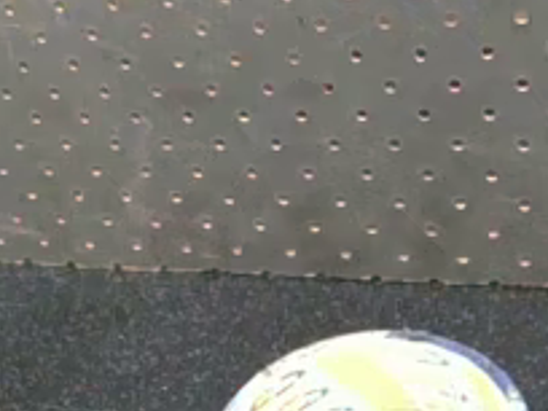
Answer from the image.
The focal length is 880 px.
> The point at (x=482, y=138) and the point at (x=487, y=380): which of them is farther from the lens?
The point at (x=482, y=138)
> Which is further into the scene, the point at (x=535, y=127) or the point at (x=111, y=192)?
The point at (x=111, y=192)
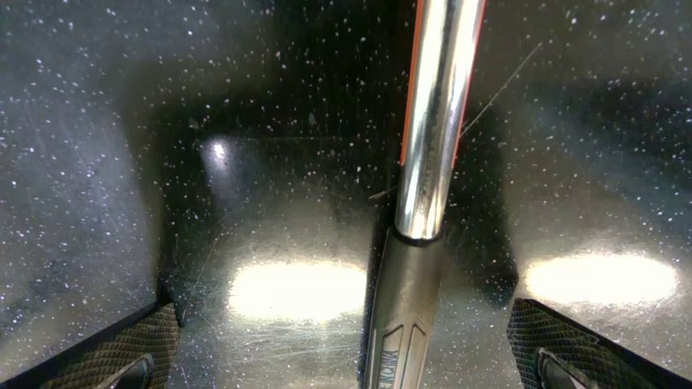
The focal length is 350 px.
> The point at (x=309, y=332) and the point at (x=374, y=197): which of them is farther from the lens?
The point at (x=309, y=332)
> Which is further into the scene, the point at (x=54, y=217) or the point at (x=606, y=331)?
The point at (x=606, y=331)
